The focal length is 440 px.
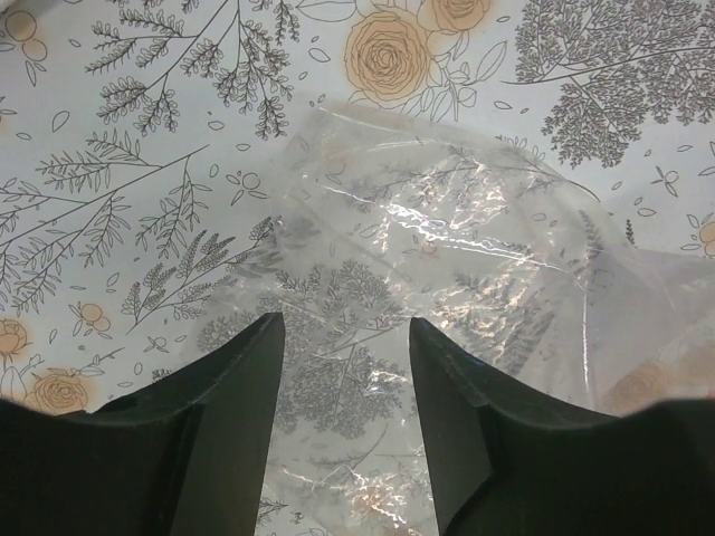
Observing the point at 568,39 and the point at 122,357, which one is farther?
the point at 122,357

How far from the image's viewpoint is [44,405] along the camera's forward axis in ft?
0.765

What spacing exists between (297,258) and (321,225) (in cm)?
2.1

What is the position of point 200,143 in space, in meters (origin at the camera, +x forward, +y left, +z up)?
(0.202, 0.069, 0.060)

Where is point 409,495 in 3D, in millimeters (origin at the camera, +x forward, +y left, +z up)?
(269, -37, -138)

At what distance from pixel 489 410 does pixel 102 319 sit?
21.2 cm

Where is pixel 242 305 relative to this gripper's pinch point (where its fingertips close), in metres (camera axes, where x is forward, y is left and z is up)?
(0.076, 0.053, 0.001)

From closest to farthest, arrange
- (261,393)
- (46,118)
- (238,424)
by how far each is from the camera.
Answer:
(238,424) < (261,393) < (46,118)

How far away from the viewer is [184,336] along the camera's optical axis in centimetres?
22.8

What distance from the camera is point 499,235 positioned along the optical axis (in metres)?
0.226

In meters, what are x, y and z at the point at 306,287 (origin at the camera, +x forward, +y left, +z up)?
(0.226, 0.022, -0.008)

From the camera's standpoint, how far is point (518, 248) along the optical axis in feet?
0.751

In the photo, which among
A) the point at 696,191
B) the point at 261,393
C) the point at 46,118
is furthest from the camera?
the point at 696,191

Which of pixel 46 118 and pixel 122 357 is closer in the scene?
pixel 46 118

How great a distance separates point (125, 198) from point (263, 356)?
13.5 cm

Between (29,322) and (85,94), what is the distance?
0.117 metres

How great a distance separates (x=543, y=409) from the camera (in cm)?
7.2

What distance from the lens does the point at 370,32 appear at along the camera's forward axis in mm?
195

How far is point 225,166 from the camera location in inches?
8.11

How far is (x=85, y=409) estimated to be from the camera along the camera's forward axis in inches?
9.25

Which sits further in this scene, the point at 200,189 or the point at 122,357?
the point at 122,357

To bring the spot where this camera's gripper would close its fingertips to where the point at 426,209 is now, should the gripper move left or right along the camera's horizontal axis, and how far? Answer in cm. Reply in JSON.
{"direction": "right", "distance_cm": 4.0}

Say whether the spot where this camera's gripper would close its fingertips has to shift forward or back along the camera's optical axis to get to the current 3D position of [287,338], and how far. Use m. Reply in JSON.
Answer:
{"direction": "forward", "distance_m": 0.083}

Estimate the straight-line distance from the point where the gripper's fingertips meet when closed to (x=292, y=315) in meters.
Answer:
0.085

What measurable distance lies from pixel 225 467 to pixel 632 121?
9.41 inches

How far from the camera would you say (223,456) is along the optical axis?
81 mm

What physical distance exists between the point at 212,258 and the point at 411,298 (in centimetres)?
10.4
